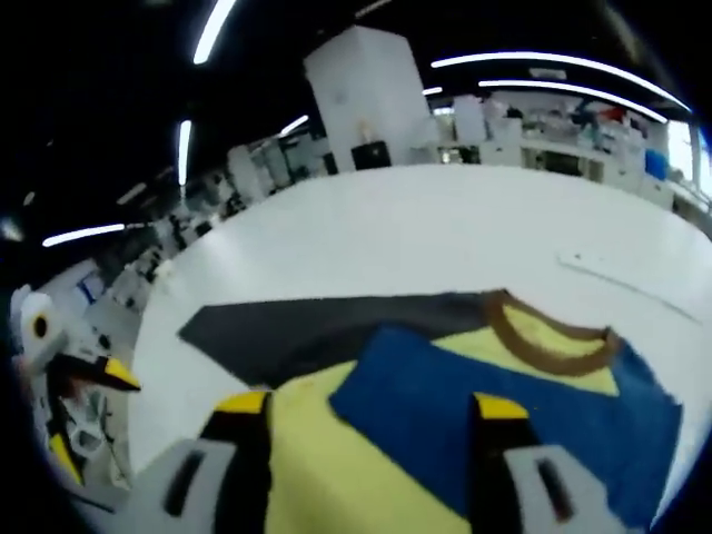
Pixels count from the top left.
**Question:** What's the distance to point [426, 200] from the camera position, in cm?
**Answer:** 49.0 cm.

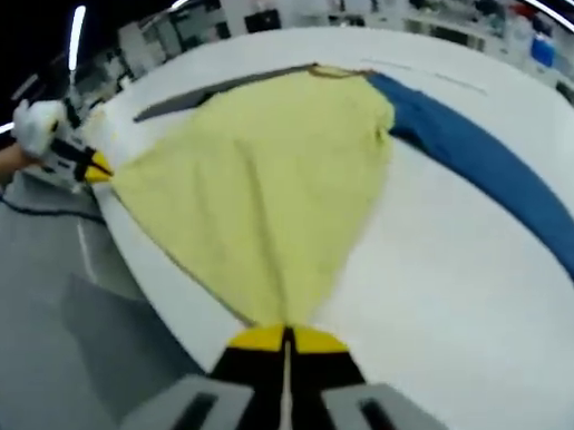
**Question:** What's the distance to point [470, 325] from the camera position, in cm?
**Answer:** 10.5 cm.

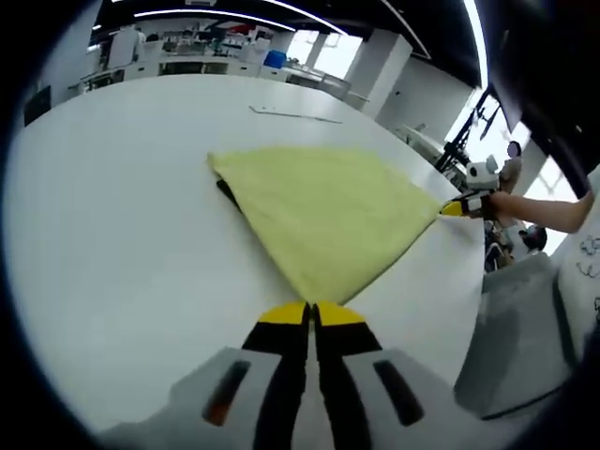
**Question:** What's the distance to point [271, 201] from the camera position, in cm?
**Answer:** 20.4 cm.

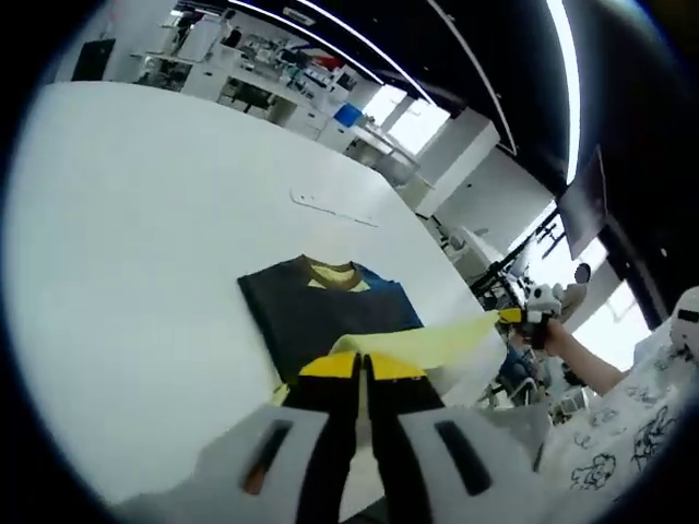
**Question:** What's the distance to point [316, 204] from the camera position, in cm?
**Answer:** 58.1 cm.

